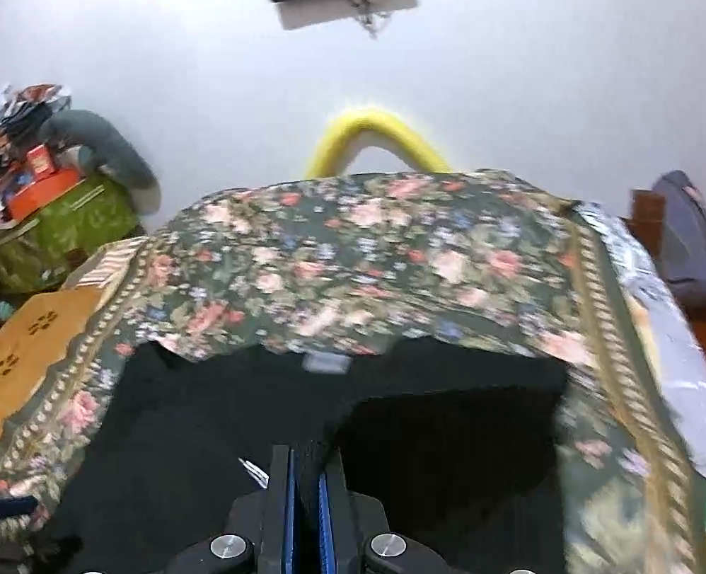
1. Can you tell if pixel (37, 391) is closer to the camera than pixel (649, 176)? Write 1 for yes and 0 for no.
1
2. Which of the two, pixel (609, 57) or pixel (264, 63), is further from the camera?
pixel (264, 63)
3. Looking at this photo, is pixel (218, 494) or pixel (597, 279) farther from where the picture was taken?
pixel (597, 279)
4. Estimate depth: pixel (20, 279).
approx. 141.6cm
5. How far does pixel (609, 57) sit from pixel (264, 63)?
approx. 108.7cm
